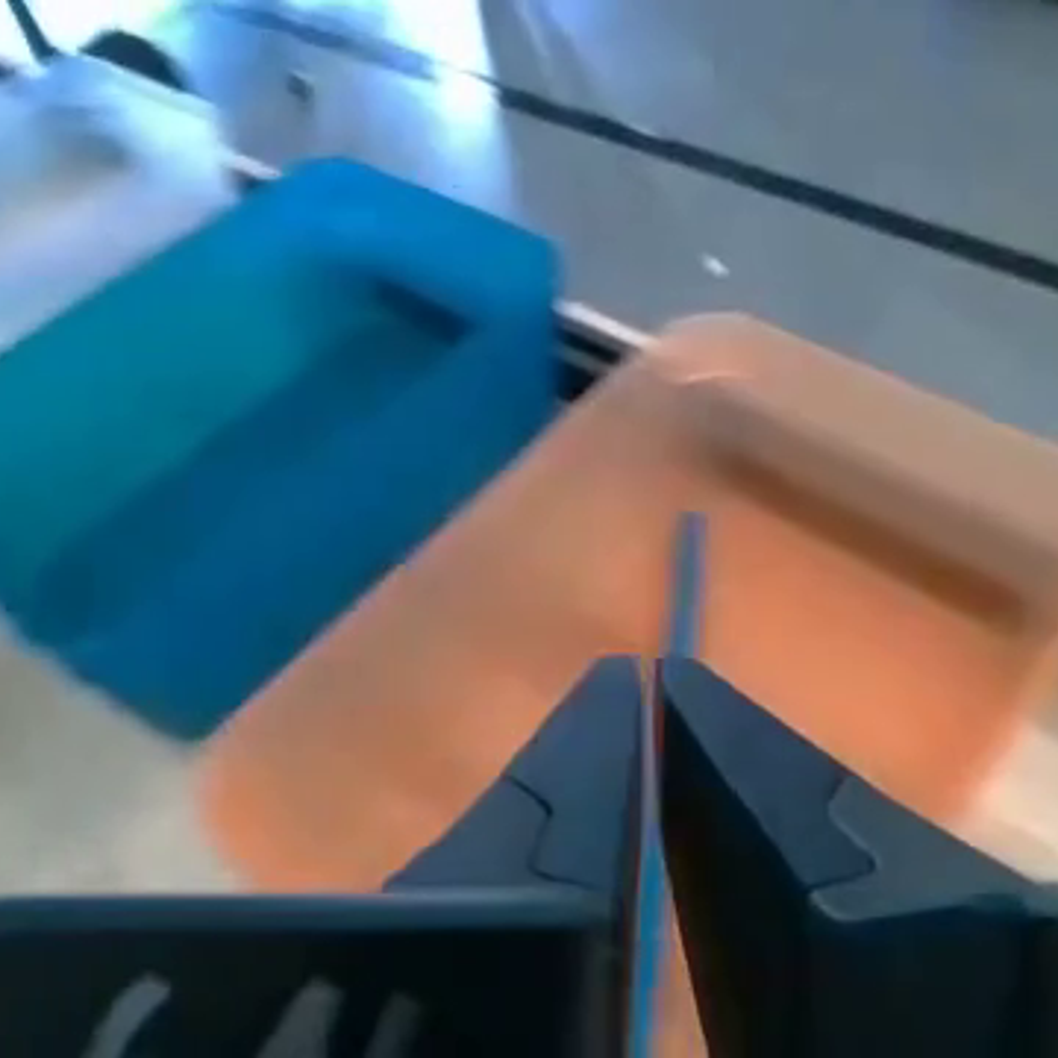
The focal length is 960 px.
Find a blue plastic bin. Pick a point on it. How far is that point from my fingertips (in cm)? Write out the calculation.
Where the fingertips would meet: pixel (657, 694), depth ≈ 10.9 cm
Blue plastic bin: pixel (189, 465), depth ≈ 34.3 cm
Ahead = object depth - fingertip depth = 34.3 - 10.9 = 23.4 cm
Right of the fingertips ≈ -14.6 cm
Down from the fingertips ≈ -4.2 cm
Total distance = sqrt(ahead^2 + right^2 + down^2) = sqrt(23.4^2 + (-14.6)^2 + (-4.2)^2) = 27.9 cm
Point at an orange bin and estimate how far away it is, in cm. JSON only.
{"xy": [921, 542], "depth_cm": 27.0}
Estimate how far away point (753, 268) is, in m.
1.52
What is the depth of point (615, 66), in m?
2.01
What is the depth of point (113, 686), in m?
0.24
